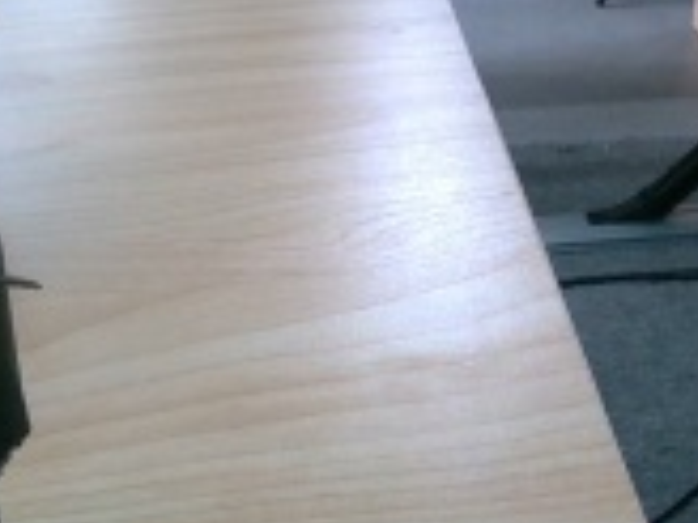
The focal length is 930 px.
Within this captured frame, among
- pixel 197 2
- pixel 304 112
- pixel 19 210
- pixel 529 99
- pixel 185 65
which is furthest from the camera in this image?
pixel 529 99

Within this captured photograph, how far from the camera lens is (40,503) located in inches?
7.28

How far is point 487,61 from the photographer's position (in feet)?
6.84

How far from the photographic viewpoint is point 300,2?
0.44m

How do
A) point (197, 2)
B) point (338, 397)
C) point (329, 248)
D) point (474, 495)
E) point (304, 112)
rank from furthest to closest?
point (197, 2), point (304, 112), point (329, 248), point (338, 397), point (474, 495)

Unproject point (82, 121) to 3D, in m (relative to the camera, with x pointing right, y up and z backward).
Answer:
(-0.096, 0.052, -0.340)

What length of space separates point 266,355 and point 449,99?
0.490ft

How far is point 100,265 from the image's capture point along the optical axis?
25.7cm

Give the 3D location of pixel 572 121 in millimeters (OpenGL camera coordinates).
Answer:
(439, 276, -1783)

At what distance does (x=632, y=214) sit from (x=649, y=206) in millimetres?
31

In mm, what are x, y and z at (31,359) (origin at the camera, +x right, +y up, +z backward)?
(-75, -23, -224)

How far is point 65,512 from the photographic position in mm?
182

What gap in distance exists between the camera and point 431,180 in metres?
0.28

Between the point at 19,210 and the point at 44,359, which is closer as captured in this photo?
the point at 44,359

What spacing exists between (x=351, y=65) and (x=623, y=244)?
3.664 feet

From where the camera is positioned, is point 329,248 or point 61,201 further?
point 61,201

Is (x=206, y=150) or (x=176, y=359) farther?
(x=206, y=150)

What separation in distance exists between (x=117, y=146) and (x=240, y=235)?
0.271 ft

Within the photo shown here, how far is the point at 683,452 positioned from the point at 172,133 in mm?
881

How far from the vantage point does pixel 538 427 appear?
0.19 meters

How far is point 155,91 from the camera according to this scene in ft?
1.18

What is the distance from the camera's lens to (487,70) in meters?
2.04

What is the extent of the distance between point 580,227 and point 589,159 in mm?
246
